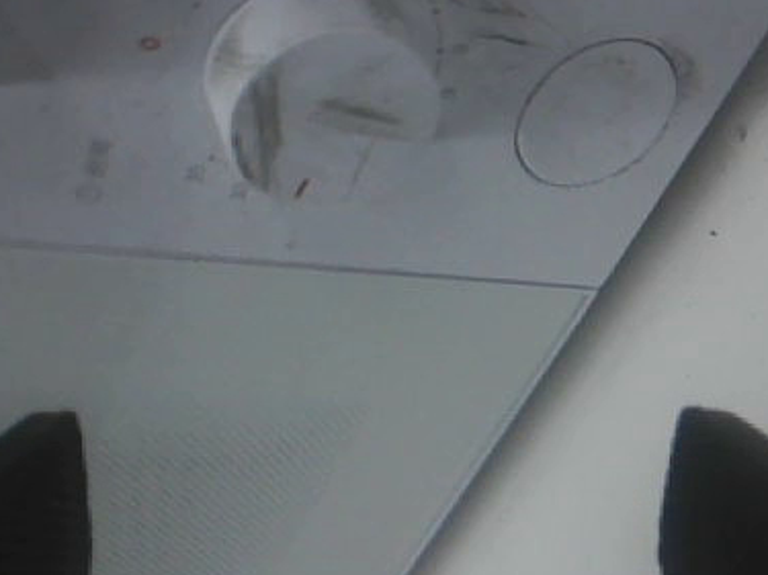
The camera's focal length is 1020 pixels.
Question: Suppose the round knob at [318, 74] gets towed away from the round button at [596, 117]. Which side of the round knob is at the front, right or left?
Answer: left

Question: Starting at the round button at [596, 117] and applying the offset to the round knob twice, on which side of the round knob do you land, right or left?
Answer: left

